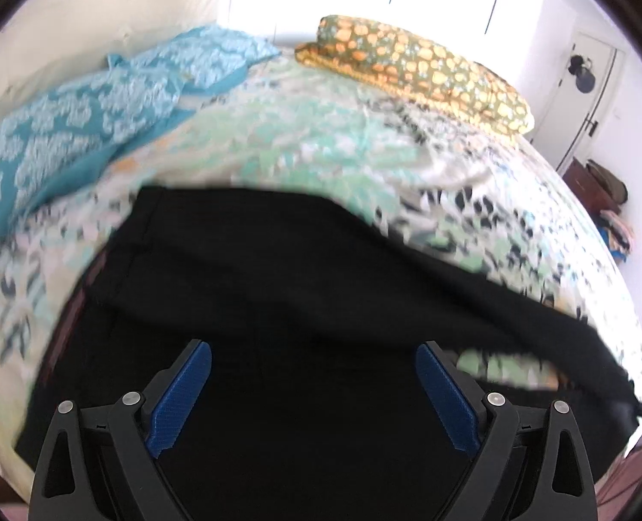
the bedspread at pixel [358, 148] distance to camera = 45.3 centimeters
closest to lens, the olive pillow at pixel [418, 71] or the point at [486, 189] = the point at [486, 189]
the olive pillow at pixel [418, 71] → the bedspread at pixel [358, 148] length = 60.7 centimeters
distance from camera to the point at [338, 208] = 31.7 centimeters
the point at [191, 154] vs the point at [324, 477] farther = the point at [191, 154]
